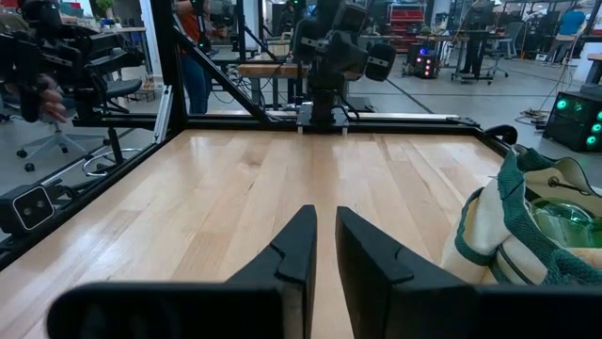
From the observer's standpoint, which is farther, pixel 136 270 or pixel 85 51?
pixel 85 51

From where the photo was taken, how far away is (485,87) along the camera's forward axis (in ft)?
17.246

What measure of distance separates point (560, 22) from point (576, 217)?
6.425 meters

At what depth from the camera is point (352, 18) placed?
55.4 cm

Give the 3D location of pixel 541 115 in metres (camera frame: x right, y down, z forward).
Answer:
(3.052, -0.668, 3.807)

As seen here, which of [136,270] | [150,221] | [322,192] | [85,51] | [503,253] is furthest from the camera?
[85,51]

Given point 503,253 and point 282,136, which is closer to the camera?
point 503,253

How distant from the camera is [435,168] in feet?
1.869

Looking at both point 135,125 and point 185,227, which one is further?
point 135,125

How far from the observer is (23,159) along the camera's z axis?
2688 mm

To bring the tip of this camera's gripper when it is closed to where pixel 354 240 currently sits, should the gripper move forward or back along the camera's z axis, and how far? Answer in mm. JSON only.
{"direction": "back", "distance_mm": 26}

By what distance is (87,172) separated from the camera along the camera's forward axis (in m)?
2.409

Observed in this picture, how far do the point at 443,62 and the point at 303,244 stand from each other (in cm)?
662.5

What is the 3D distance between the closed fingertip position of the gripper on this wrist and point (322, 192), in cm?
37.5

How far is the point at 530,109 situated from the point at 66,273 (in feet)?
16.869

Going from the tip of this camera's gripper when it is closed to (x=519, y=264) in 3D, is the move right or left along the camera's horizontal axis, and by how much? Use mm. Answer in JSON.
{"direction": "right", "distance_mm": 137}

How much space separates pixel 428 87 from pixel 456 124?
5051 mm

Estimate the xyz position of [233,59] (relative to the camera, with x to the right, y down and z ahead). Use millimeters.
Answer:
(-451, -747, 2094)

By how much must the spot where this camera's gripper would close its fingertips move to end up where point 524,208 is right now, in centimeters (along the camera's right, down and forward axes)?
(13.7, 0.8, 8.9)

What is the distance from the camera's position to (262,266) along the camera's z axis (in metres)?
0.065

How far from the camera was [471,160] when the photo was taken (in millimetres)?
602

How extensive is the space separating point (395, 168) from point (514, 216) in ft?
1.207

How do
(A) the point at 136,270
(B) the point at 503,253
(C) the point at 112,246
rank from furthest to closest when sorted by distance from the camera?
(C) the point at 112,246
(A) the point at 136,270
(B) the point at 503,253

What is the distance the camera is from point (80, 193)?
464 millimetres

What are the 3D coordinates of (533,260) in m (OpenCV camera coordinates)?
(0.150, 0.059, 0.193)

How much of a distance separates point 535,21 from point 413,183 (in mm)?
6254

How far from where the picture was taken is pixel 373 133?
0.753 metres
